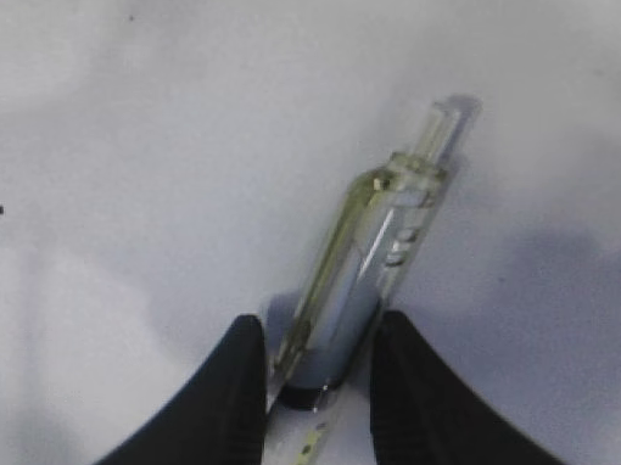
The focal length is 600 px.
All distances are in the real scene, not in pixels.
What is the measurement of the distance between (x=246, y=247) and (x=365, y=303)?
2.8 centimetres

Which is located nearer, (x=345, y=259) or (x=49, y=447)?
(x=345, y=259)

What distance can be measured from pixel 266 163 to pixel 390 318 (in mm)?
39

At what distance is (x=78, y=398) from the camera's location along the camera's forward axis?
0.137 m

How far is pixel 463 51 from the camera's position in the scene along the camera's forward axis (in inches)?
4.31

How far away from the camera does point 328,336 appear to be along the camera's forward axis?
0.381 feet

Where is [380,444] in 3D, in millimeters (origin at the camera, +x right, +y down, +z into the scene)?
(13, 39, 112)

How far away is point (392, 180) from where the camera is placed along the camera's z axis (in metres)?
0.111

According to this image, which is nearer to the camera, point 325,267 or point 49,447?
point 325,267

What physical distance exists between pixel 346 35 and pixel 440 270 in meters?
0.049

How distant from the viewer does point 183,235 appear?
0.412 ft

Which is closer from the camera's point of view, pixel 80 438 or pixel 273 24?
pixel 273 24

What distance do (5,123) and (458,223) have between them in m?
0.097

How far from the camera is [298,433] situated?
0.421 feet

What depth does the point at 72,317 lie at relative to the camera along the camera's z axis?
134 millimetres

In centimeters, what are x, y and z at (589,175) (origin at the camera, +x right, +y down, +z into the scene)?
(5.2, -1.1, 11.0)

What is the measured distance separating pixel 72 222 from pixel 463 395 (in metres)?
0.088

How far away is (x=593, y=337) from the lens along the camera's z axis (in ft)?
0.379

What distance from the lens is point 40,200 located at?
0.426ft

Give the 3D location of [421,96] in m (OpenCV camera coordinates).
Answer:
(0.021, -0.026, 0.112)
